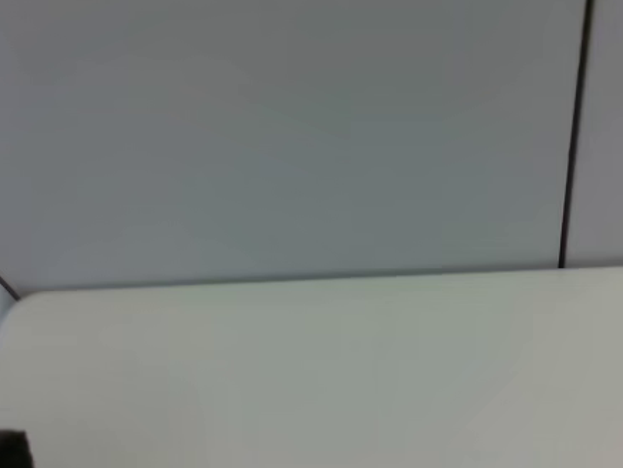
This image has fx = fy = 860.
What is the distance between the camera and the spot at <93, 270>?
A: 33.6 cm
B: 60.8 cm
B: 60.8 cm
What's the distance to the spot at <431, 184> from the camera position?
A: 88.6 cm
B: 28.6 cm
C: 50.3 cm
C: 50.3 cm
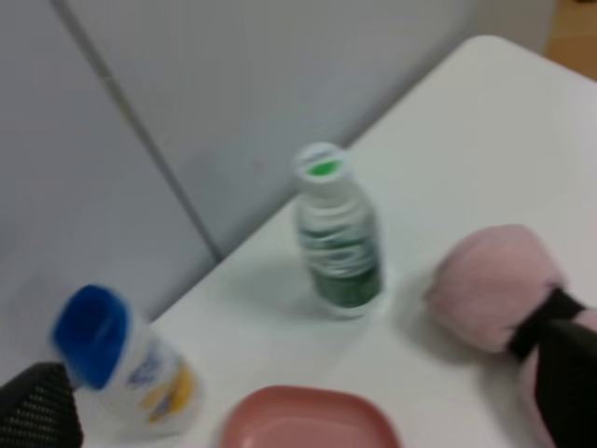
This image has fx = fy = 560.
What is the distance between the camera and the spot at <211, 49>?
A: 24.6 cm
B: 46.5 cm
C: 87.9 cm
B: 46.5 cm
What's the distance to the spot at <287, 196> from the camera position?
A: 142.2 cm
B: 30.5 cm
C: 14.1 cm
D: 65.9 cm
D: 65.9 cm
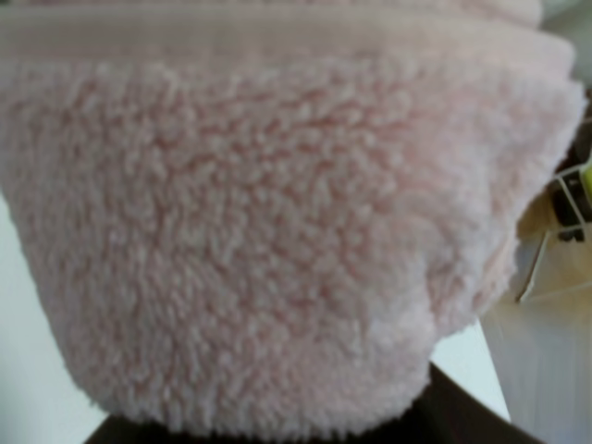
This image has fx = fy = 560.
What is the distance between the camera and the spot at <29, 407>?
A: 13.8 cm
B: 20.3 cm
B: 20.3 cm
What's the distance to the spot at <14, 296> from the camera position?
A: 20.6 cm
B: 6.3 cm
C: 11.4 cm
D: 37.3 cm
A: 20.6 cm
